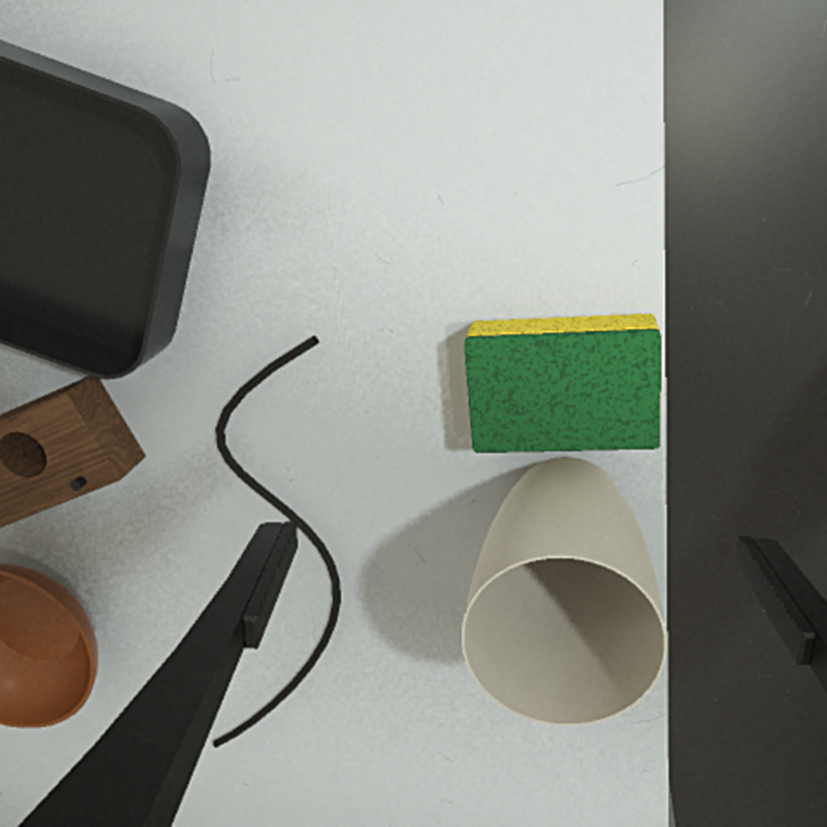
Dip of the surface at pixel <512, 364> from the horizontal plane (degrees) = 0 degrees
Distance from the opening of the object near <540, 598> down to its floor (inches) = 5 inches
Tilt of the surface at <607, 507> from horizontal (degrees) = 85 degrees
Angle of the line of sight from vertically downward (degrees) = 24 degrees
